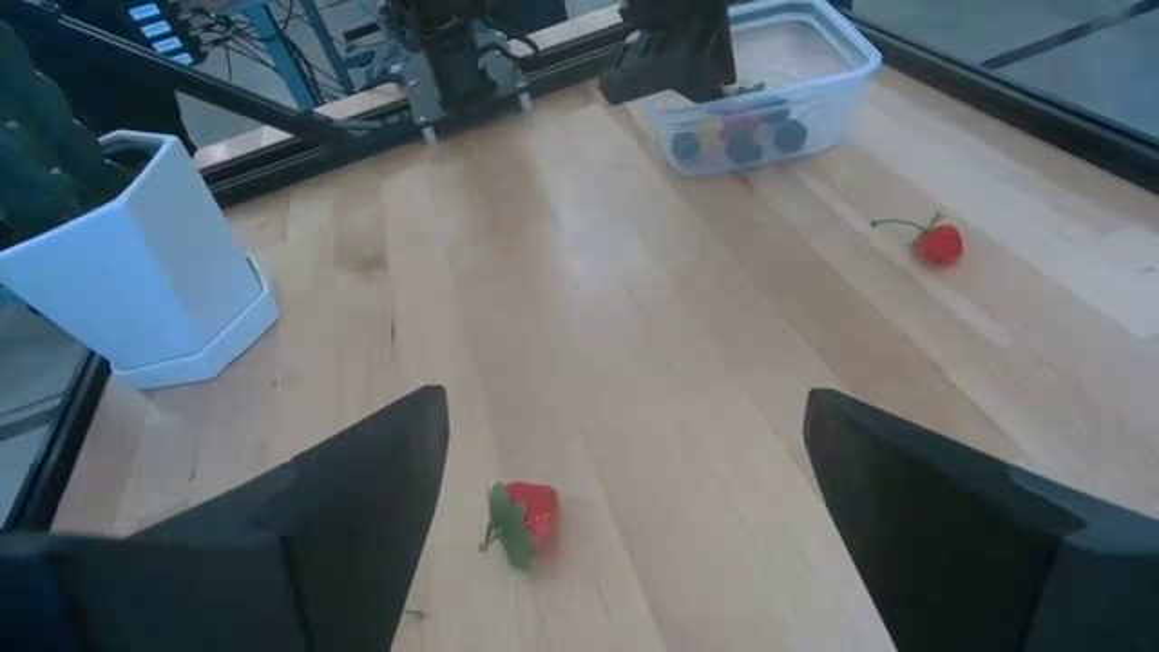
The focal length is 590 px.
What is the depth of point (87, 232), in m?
0.332
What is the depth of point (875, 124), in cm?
47.3
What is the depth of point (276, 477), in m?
0.070
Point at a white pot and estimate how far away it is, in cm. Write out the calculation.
Position in the image: (138, 274)
Edge pixels: (90, 212), (244, 349)
Span in the image = sqrt((244 - 90)^2 + (349 - 212)^2) = 206 px
Real span: about 13.8 cm
Depth = focal length * real span / span in the image = 590 * 13.8 / 206 = 39.5 cm
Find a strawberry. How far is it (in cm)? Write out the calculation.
Position in the image: (520, 500)
Edge pixels: (511, 563), (527, 483)
Span in the image = sqrt((527 - 511)^2 + (563 - 483)^2) = 82 px
Real span: about 3.7 cm
Depth = focal length * real span / span in the image = 590 * 3.7 / 82 = 26.6 cm
